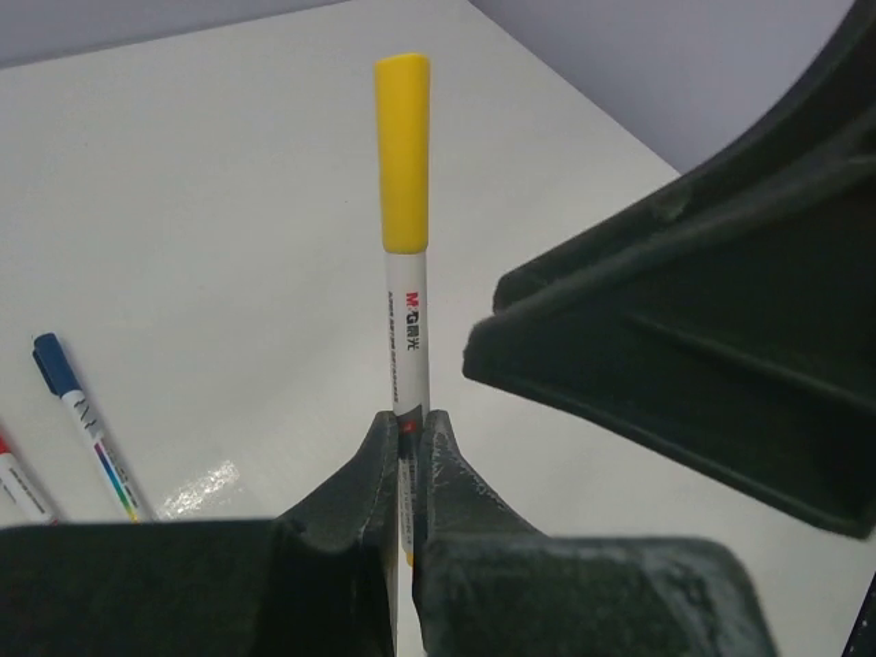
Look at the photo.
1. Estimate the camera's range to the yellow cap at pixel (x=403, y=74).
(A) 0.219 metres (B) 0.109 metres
B
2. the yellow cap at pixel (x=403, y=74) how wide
0.011 metres
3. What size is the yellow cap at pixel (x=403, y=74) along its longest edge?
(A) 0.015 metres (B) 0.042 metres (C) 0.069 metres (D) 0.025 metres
B
